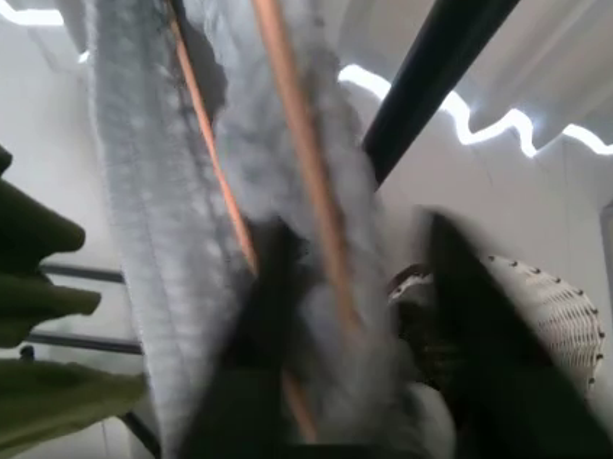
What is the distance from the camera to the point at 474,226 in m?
1.241

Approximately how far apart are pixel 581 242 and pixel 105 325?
124.8 cm

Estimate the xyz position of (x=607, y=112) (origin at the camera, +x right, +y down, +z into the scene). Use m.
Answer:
(0.860, -0.335, 1.287)

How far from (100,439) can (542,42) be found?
129.5cm

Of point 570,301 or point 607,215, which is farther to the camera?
point 607,215

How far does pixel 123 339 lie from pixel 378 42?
910 mm

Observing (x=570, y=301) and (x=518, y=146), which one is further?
(x=518, y=146)

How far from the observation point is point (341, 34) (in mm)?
1104

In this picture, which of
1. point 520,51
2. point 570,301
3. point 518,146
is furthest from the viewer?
point 518,146

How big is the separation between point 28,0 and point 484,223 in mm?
1287

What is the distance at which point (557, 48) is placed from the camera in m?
1.065

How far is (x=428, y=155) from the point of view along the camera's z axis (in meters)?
1.275

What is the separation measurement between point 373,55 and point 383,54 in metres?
0.028

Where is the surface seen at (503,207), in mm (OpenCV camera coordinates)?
(546, -60, 1270)

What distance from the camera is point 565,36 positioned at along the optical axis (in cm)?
103.4

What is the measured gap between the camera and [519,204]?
128.1cm

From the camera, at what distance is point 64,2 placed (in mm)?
1147

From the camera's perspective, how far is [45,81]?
1153mm

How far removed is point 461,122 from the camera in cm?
131.2

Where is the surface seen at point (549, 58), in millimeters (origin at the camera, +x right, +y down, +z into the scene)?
(586, -411, 1094)

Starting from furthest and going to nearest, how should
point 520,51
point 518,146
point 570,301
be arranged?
1. point 518,146
2. point 520,51
3. point 570,301

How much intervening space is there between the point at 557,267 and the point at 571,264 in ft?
0.149
